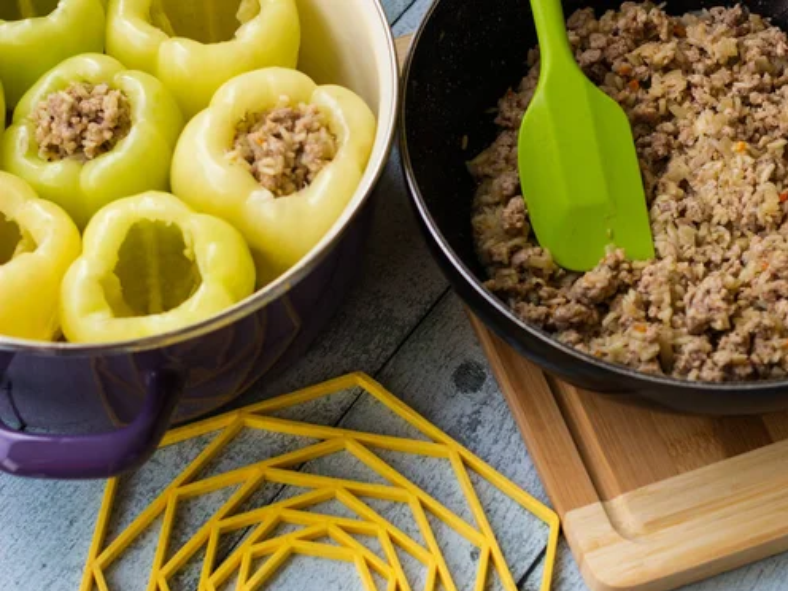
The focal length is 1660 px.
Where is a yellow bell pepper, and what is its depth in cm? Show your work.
Position in the image: (245, 193)
Edge pixels: (215, 215), (355, 94)
Size in pixels = √((355 − 215)² + (215 − 94)²) = 185 px
Physical size ≈ 7.0 cm
Depth = focal length × physical size ÷ size in pixels = 1660 × 7.0 ÷ 185 = 62.8 cm
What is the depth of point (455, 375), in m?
0.691
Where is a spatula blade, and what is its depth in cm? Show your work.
Position in the image: (582, 175)
Edge pixels: (560, 75), (602, 256)
Size in pixels = √((602 − 560)² + (256 − 75)²) = 186 px
Physical size ≈ 7.6 cm
Depth = focal length × physical size ÷ size in pixels = 1660 × 7.6 ÷ 186 = 67.8 cm
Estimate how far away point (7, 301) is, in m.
0.600
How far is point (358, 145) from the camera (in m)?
0.630
